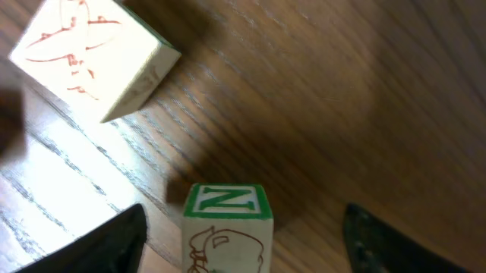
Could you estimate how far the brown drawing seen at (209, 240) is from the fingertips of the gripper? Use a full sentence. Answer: The straight-line distance between the gripper tips and the brown drawing seen at (209, 240) is 21mm.
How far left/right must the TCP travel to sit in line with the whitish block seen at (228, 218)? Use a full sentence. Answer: The left/right gap between the gripper fingers and the whitish block seen at (228, 218) measures 3mm to the left.
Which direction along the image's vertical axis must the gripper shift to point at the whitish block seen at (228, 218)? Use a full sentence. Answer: Seen from the hand camera, aiming at the whitish block seen at (228, 218) calls for a shift up.
